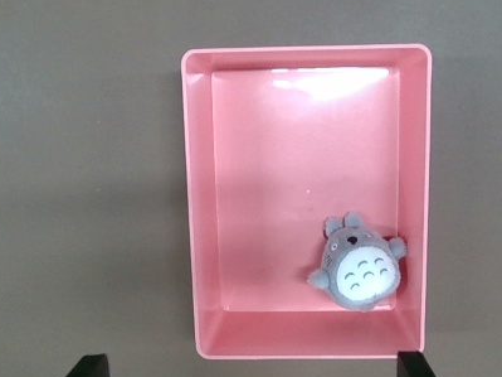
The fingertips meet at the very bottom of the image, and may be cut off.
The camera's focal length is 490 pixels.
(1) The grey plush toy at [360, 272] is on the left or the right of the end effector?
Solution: Right
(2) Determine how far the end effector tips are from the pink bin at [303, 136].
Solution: 42.8cm
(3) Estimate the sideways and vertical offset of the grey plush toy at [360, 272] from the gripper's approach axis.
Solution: Right: 9.5cm and down: 7.8cm
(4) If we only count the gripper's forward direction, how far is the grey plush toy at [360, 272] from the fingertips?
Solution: 35.5cm
